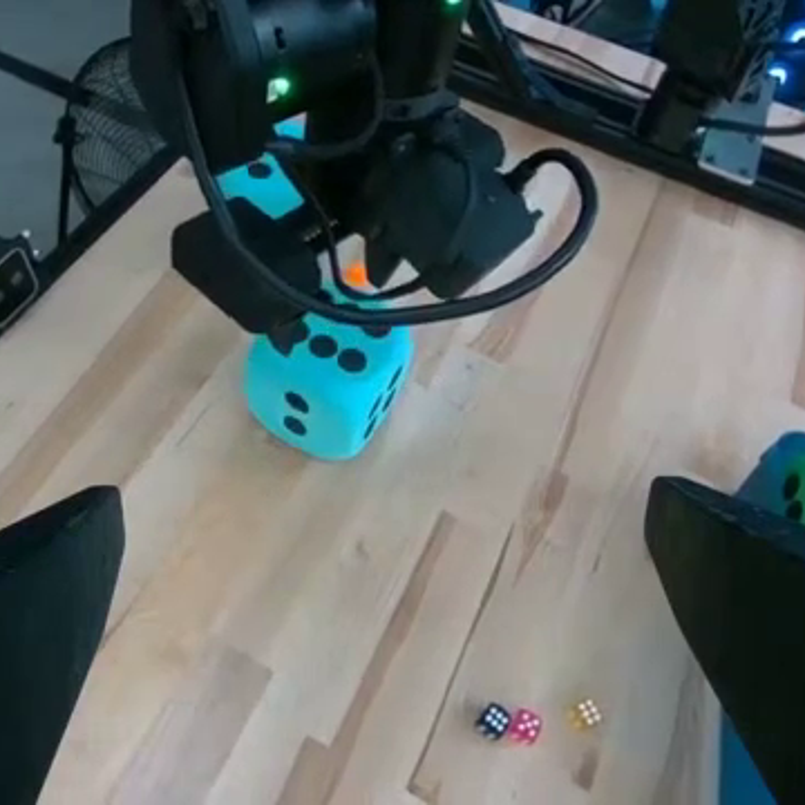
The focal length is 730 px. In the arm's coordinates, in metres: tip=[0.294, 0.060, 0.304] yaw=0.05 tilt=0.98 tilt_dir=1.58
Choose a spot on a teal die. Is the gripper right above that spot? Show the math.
Teal die: at (329, 367)
Going straight down, the gripper lands at: (316, 797)
Offset right in the picture ≈ -0.001 m
Offset up in the picture ≈ 0.202 m
Picture right, in the arm's axes = (cos(yaw), sin(yaw)) = (cos(0.05), sin(0.05)) = (0.999, 0.050)
Picture up, in the arm's axes = (-sin(yaw), cos(yaw)) = (-0.050, 0.999)
Move = offset right * picture right + offset up * picture up = -0.001 * (0.999, 0.050) + 0.202 * (-0.050, 0.999) = (-0.011, 0.202) m
New position = tip + move = (0.294, 0.060) + (-0.011, 0.202) = (0.283, 0.262) m
Distance to move = sqrt((-0.011)^2 + 0.202^2) = 0.202 m
Lined up (within 0.02 m)? 0.202 >= 0.02, so no
